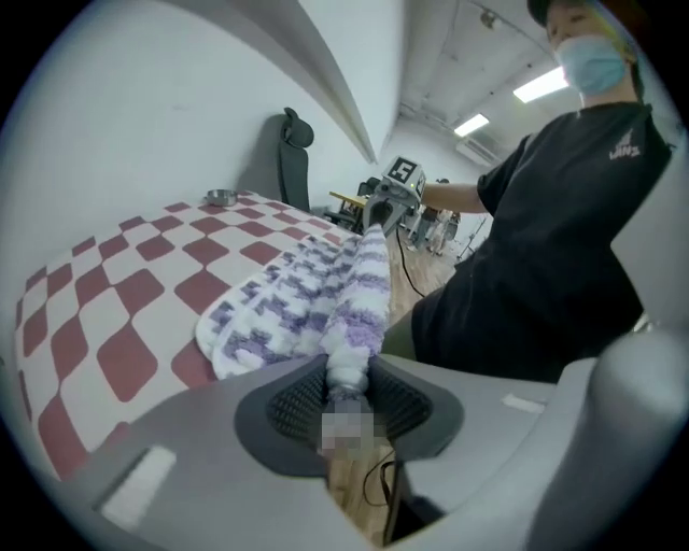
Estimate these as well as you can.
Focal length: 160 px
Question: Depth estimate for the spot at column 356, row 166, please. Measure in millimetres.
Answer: 2379 millimetres.

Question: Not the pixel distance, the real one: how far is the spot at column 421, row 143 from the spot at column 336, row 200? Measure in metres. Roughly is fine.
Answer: It's about 3.42 metres.

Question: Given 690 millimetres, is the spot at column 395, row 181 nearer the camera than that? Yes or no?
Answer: yes

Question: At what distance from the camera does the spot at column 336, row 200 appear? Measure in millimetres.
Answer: Its depth is about 2214 millimetres.

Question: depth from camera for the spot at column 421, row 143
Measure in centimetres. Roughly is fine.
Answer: That's 333 centimetres.

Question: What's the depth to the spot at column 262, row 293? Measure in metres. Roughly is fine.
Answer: Around 0.22 metres.

